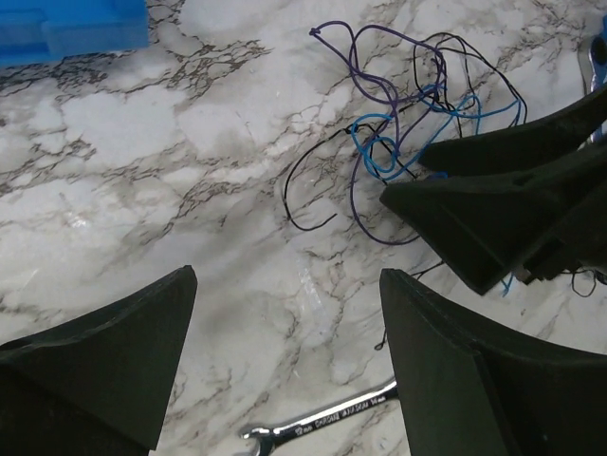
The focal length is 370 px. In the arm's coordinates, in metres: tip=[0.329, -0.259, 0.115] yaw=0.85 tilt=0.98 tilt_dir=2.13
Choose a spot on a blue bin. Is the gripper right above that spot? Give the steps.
Blue bin: at (41, 30)
Where the gripper would land: (239, 268)
Gap right in the image ≈ -0.095 m
Gap up in the image ≈ 0.103 m
Image right, in the arm's axes = (cos(yaw), sin(yaw)) = (cos(0.85), sin(0.85)) = (0.660, 0.751)
Image up, in the arm's axes = (-sin(yaw), cos(yaw)) = (-0.751, 0.660)
Move = gap right × image right + gap up × image up = -0.095 × (0.660, 0.751) + 0.103 × (-0.751, 0.660) = (-0.140, -0.003) m
Goal = tip + move = (0.329, -0.259) + (-0.140, -0.003) = (0.189, -0.262) m
Length of the move = √((-0.140)² + (-0.003)²) = 0.140 m
Lined up (within 0.02 m)? 0.140 ≥ 0.02, so no
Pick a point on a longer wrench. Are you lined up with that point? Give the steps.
Longer wrench: at (270, 437)
Where the gripper would land: (239, 268)
Gap right in the image ≈ 0.021 m
Gap up in the image ≈ -0.110 m
Image right, in the arm's axes = (cos(yaw), sin(yaw)) = (cos(0.85), sin(0.85)) = (0.660, 0.751)
Image up, in the arm's axes = (-sin(yaw), cos(yaw)) = (-0.751, 0.660)
Move = gap right × image right + gap up × image up = 0.021 × (0.660, 0.751) + (-0.110) × (-0.751, 0.660) = (0.096, -0.057) m
Goal = tip + move = (0.329, -0.259) + (0.096, -0.057) = (0.425, -0.316) m
Length of the move = √(0.096² + (-0.057)²) = 0.112 m
Lined up (within 0.02 m)? 0.112 ≥ 0.02, so no
